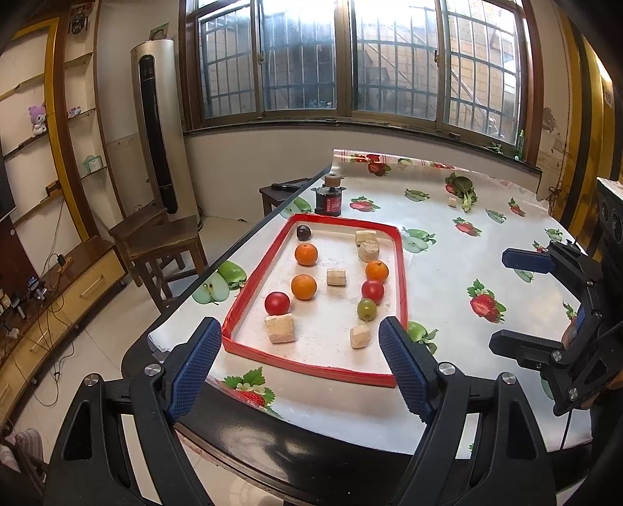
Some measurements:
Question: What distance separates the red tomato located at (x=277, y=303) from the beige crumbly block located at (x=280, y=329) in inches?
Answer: 1.7 inches

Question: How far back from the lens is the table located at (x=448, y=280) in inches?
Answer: 13.3 inches

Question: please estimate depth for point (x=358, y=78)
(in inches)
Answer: 49.4 inches

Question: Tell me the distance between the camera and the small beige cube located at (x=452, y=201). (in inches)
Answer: 22.0 inches

